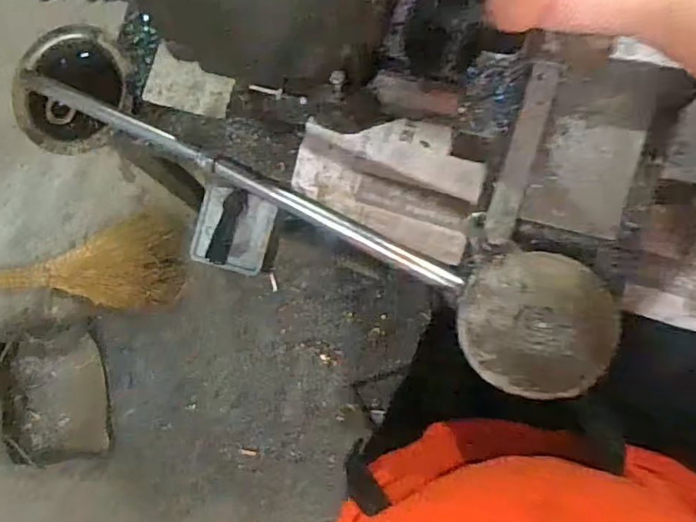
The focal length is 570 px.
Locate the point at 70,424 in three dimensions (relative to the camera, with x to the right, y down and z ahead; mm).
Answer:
(-698, 414, 1318)

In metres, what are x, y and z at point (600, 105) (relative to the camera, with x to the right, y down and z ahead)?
(0.174, -0.109, 0.456)

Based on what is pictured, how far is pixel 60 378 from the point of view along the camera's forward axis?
1.33 metres

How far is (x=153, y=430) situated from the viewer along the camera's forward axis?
1336mm

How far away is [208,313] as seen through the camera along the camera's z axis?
136.3cm

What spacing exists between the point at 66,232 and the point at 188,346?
43.5cm

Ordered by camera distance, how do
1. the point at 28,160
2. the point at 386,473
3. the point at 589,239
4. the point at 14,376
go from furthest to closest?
the point at 28,160
the point at 14,376
the point at 386,473
the point at 589,239

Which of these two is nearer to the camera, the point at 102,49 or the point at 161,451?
the point at 102,49

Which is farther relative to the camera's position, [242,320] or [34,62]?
[242,320]

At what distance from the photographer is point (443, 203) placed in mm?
606

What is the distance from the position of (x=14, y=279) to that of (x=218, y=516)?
783mm

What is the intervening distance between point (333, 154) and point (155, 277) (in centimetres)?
87.6

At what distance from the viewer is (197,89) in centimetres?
144.6

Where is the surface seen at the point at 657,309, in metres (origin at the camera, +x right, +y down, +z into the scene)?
(0.297, 0.050, 0.629)

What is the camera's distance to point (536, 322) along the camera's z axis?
16.87 inches

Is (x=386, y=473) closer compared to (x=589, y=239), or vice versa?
(x=589, y=239)

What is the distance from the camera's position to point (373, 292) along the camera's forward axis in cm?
134.1

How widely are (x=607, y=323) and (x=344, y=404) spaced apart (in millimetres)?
953

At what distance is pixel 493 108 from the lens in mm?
479

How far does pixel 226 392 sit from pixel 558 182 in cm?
107.5

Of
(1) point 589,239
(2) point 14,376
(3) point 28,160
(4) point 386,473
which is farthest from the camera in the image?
(3) point 28,160

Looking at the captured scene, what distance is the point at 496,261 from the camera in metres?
0.44

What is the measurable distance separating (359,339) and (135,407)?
0.58 metres
